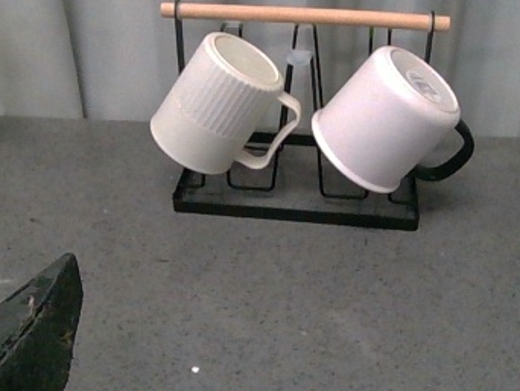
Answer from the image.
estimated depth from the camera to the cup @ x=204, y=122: 0.489m
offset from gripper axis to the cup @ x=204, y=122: left 0.061m and down 0.168m
